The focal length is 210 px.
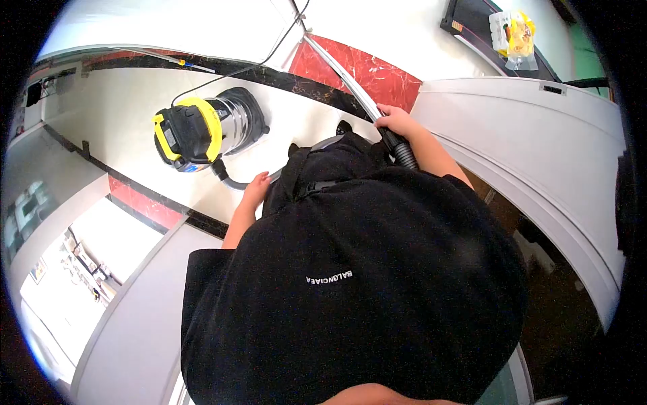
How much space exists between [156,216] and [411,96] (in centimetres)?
243.4

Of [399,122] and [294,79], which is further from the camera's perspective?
[294,79]

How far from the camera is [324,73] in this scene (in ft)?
3.39

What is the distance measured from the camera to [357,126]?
118.9 centimetres

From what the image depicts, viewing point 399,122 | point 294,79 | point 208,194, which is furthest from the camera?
point 208,194

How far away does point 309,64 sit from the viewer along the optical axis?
101.6cm

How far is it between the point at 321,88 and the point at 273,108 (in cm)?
32.3

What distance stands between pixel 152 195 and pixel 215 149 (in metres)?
1.42

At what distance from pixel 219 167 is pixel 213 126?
0.25m

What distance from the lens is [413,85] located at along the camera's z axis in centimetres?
102.9

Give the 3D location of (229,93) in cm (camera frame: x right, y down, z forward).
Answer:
(-55.0, -69.1, 108.4)

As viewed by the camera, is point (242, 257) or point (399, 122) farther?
point (399, 122)

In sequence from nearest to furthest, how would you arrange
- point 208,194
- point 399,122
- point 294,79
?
point 399,122
point 294,79
point 208,194

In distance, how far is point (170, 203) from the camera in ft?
5.13

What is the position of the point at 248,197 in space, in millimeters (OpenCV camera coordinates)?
(-183, -14, 540)

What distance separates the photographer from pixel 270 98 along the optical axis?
1.15 metres

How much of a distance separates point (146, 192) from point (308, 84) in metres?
1.85

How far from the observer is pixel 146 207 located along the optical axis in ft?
5.52

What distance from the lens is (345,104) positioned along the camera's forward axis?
1127 millimetres

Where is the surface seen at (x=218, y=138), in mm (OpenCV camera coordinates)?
(-408, -269, 758)

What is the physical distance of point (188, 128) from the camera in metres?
0.65

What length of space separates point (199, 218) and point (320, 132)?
50.23 inches

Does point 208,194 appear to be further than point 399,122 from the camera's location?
Yes
